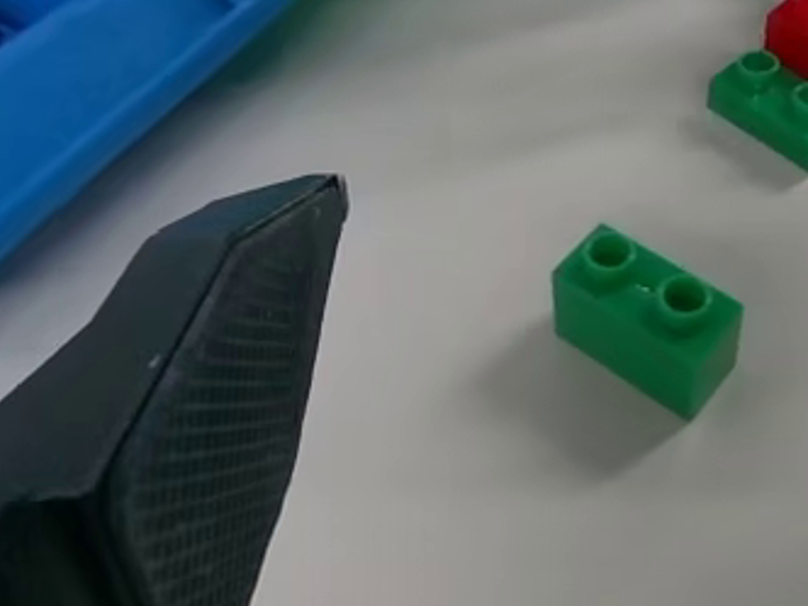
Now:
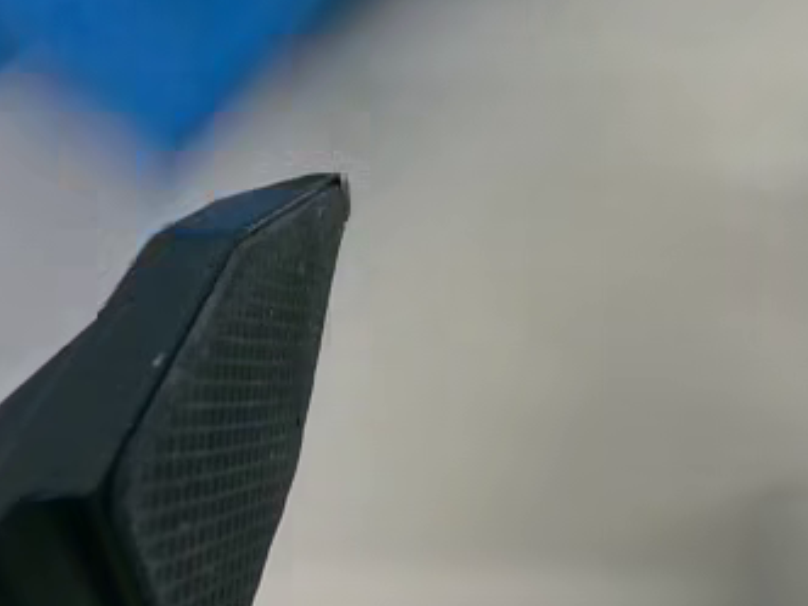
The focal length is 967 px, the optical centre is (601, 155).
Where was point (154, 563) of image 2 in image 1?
on the gripper
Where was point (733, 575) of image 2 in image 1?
out of view
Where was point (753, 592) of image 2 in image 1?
out of view
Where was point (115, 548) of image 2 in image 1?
on the gripper
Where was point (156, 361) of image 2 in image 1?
on the gripper
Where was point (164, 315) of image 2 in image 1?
on the gripper
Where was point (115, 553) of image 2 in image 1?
on the gripper
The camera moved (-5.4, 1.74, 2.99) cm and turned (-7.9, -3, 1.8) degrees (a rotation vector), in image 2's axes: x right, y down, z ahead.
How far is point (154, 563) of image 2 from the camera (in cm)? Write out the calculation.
In image 1: it moves with the camera, so can't triangulate
Estimated depth ≈ 6.0 cm
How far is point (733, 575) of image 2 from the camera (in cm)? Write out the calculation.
In image 1: out of view, so can't triangulate
Estimated depth ≈ 11.3 cm
